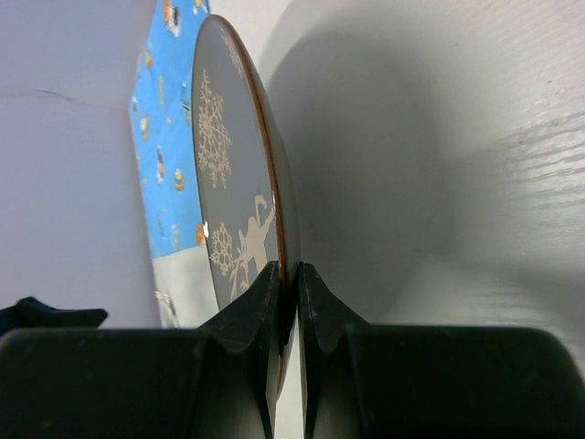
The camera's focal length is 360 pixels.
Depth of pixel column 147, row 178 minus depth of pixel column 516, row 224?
63.1 centimeters
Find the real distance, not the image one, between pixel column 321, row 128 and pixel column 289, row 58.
6.0 centimeters
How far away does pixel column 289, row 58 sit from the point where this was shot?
24.3 centimeters
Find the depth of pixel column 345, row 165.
20.5 centimeters
